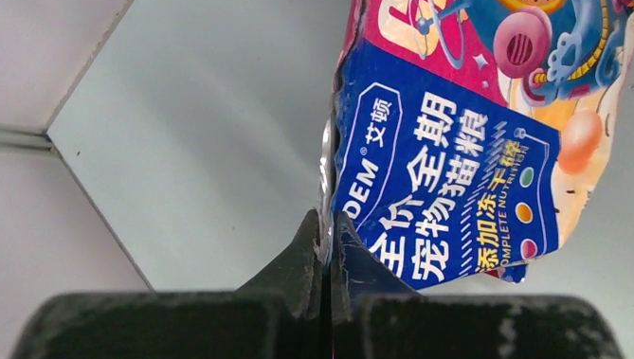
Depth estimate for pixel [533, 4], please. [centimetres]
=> Somewhere near 18.0 cm.
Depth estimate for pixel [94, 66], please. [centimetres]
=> Somewhere near 59.8 cm.
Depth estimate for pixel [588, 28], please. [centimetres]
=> Somewhere near 19.9 cm.
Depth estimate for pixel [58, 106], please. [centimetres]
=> Somewhere near 63.3 cm.
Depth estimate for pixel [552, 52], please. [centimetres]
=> Somewhere near 19.4 cm.
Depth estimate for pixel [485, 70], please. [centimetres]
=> Somewhere near 18.0 cm.
